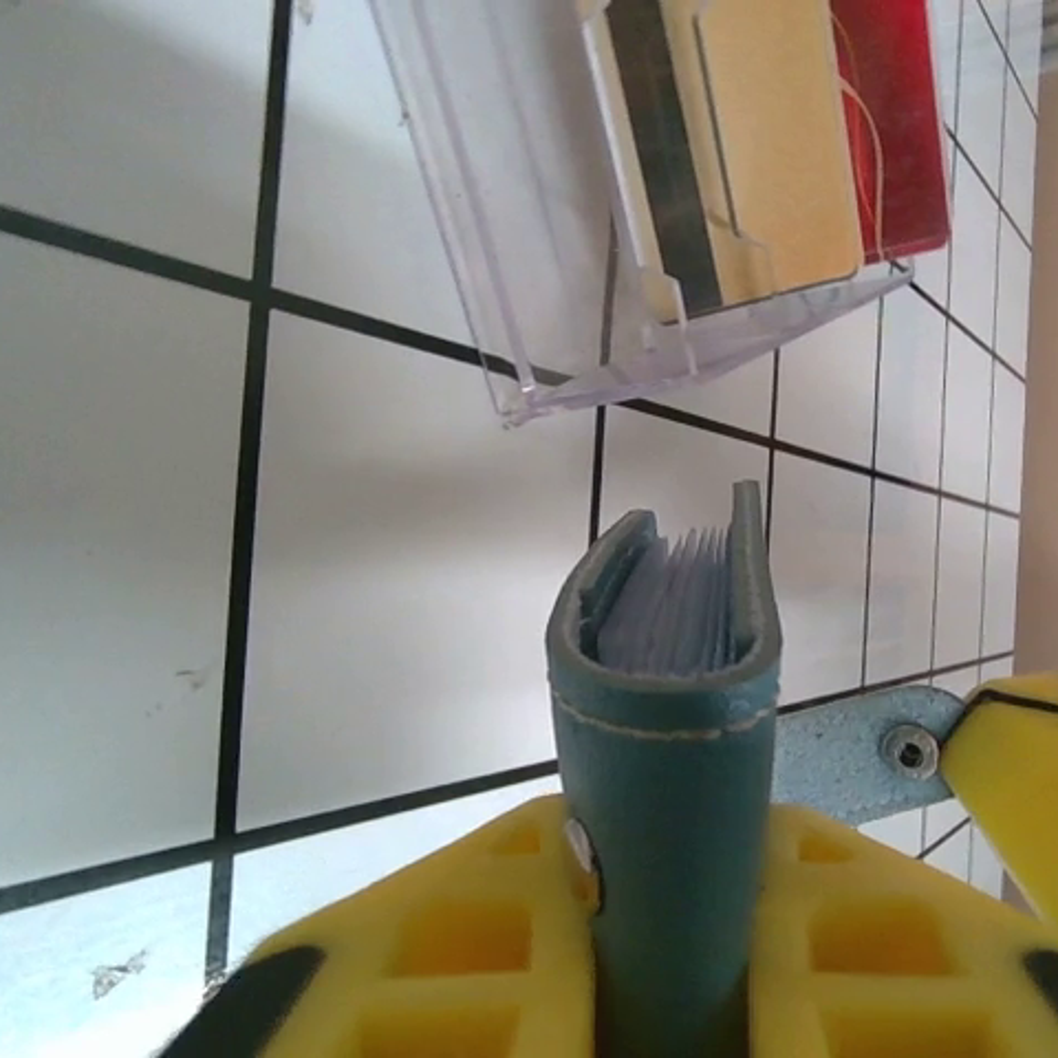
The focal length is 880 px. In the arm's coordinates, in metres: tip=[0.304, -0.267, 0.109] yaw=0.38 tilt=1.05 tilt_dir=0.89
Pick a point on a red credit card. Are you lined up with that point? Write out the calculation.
Red credit card: pixel (895, 197)
Where the gripper would land if it went straight down: (183, 725)
Error right in the image ≈ 0.154 m
Error up in the image ≈ 0.122 m
Image right, in the arm's axes = (cos(yaw), sin(yaw)) = (cos(0.38), sin(0.38)) = (0.929, 0.371)
Image up, in the arm's axes = (-sin(yaw), cos(yaw)) = (-0.371, 0.929)
Move = error right * image right + error up * image up = 0.154 * (0.929, 0.371) + 0.122 * (-0.371, 0.929) = (0.098, 0.170) m
New position = tip + move = (0.304, -0.267) + (0.098, 0.170) = (0.402, -0.097) m
Distance to move = sqrt(0.098^2 + 0.170^2) = 0.196 m
Lined up (within 0.02 m)? 0.196 >= 0.02, so no
